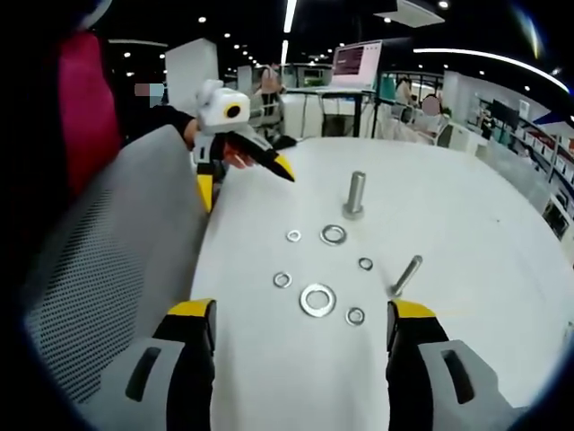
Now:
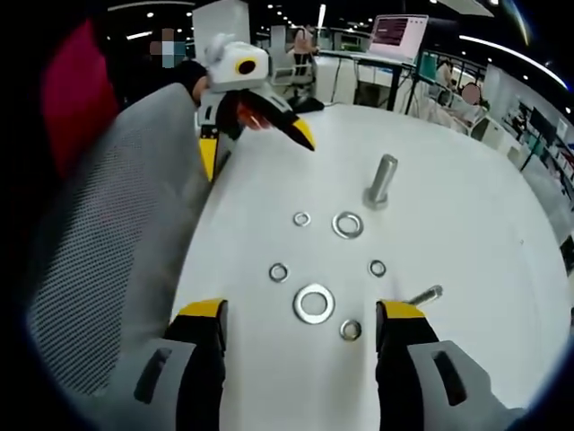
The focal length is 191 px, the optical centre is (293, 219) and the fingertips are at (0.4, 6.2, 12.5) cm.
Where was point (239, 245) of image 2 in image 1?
[242, 263]
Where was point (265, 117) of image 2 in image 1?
[250, 155]
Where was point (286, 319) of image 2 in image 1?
[294, 316]
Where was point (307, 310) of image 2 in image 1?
[313, 305]
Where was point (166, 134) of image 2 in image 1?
[166, 170]
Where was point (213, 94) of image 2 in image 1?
[205, 136]
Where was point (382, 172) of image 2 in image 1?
[354, 187]
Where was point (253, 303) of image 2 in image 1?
[263, 308]
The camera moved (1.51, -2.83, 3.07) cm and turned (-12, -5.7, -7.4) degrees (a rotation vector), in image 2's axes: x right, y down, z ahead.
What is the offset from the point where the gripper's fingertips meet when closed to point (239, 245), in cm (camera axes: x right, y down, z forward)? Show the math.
Match in image 1: (242, 263)
Lens distortion: small
Corrected for the turn = (242, 263) rotated by (12, 5.7, 7.4) degrees = (260, 216)
Parallax in y = 216 − 245 = -29 px
Pixels from centre = 216 − 219 = -3 px
Depth = (focal length × move down − pixels from centre × move ahead) ÷ parallax = (191 × (-2.83) − (-3) × 3.07) ÷ (-29) = (-540.53 − (-9.21)) ÷ (-29) = -531.32 ÷ (-29) = 18.3 cm
Right of the camera ≈ -5.4 cm
Down from the camera ≈ 2.5 cm
From the fingertips = (right, down, depth) − fingertips = (-5.4, 2.5, 18.3) − (0.4, 6.2, 12.5) = (-5.8, -3.7, 5.8) cm
Would the fingertips close on that exact spot? no
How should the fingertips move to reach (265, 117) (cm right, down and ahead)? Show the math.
Match in image 1: (250, 155)
Lens distortion: too large to triangulate
Depth by eye ≈ 24.9 cm
Right of the camera ≈ -4.0 cm
Down from the camera ≈ -15.1 cm
From the fingertips = (right, down, depth) − fingertips = (-4.0, -15.1, 24.9) − (0.4, 6.2, 12.5) = (-4.4, -21.3, 12.4) cm
Would the fingertips close on that exact spot? no
